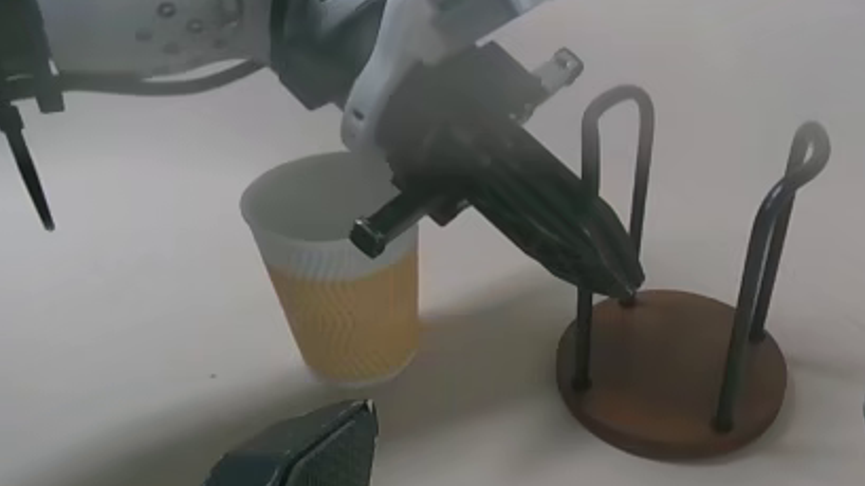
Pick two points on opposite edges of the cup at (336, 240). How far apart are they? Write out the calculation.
Physical span ~ 10.3 cm
Edges: (303, 159), (393, 376)
Span in the image = sqrt((393 - 303)**2 + (376 - 159)**2) = 235 px
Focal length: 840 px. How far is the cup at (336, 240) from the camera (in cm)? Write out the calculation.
Distance = focal length * physical span / span in the image = 840 * 10.3 / 235 = 36.8 cm
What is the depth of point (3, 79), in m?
0.28
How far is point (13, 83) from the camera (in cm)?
28.3
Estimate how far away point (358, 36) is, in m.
0.30
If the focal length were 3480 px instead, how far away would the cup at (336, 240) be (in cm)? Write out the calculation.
Distance = focal length * physical span / span in the image = 3480 * 10.3 / 235 = 152.5 cm
